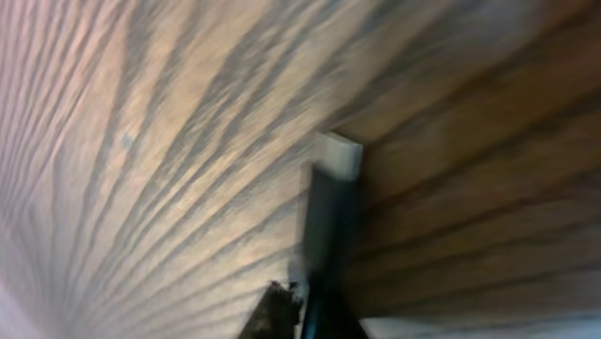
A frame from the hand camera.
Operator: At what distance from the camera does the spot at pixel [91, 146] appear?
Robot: 5.3 inches.
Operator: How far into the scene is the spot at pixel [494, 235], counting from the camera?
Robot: 2.5 inches.
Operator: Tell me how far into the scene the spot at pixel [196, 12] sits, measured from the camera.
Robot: 3.1 inches.
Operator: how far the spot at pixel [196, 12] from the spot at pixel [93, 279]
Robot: 7.3 inches.
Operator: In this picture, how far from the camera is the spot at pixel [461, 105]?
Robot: 2.3 inches.
